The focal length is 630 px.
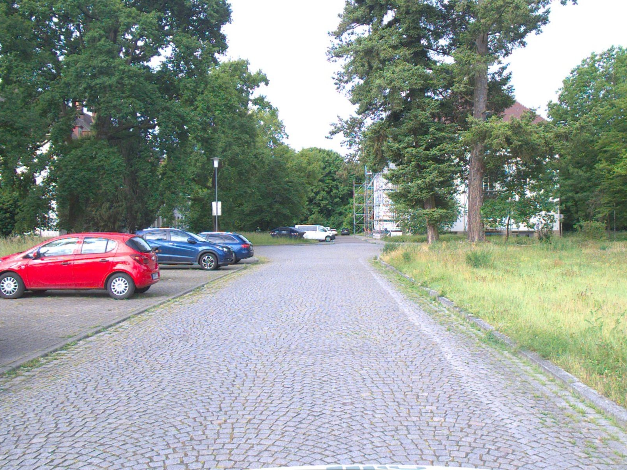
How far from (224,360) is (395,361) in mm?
1940

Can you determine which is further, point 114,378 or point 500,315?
point 500,315

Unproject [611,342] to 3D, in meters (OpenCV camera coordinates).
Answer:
(3.08, 1.06, 6.43)

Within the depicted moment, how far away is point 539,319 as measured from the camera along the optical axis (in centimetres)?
907

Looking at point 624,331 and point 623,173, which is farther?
point 623,173

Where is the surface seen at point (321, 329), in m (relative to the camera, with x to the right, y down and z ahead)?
(0.12, 1.36, 9.56)

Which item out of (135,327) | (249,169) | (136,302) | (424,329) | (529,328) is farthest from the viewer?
(249,169)

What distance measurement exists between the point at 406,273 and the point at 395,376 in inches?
561

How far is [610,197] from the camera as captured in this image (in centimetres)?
4255

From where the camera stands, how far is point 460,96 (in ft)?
131

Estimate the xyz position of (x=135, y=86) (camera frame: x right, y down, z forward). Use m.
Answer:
(-11.39, -9.05, 40.94)

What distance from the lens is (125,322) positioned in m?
11.4

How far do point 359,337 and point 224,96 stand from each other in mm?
38618

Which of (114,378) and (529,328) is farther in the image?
(529,328)

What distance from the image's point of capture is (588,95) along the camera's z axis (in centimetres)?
6053

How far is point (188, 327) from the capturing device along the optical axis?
997cm

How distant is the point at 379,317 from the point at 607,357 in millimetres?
4696

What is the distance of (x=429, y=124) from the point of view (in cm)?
3625

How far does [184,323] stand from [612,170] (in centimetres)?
3586

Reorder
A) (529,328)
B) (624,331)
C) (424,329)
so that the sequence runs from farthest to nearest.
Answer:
1. (424,329)
2. (529,328)
3. (624,331)

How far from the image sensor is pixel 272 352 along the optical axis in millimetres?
7685

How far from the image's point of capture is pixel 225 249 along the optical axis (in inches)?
1000

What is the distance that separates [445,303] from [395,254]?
1613 cm
